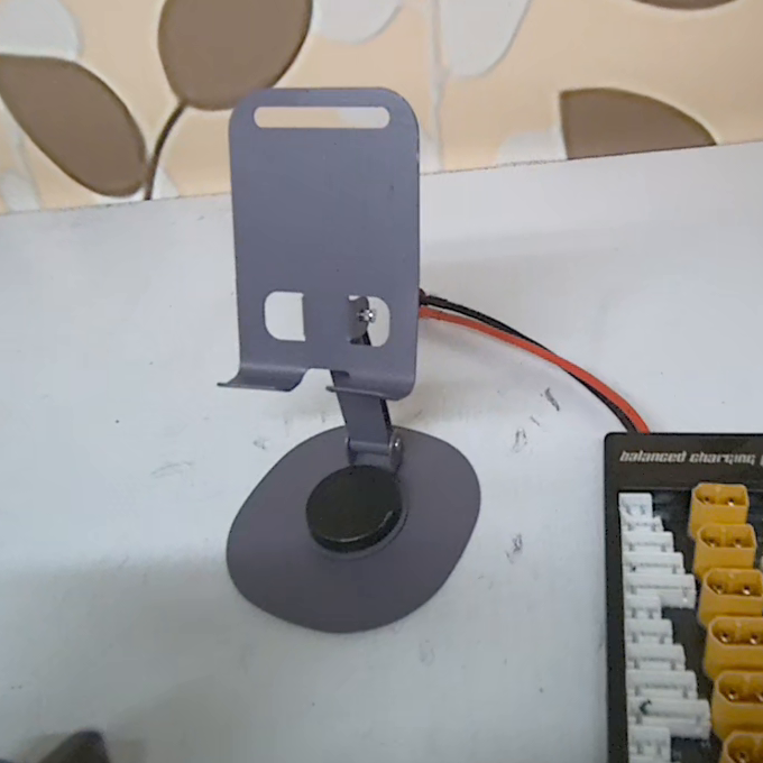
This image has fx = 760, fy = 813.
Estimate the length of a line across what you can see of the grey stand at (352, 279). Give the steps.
True size ≈ 15.0 cm
Edges: (352, 90), (352, 631)
Size in the image = 631 - 90 = 541 px
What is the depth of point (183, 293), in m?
0.379
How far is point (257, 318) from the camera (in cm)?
23.0
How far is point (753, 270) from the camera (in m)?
0.353
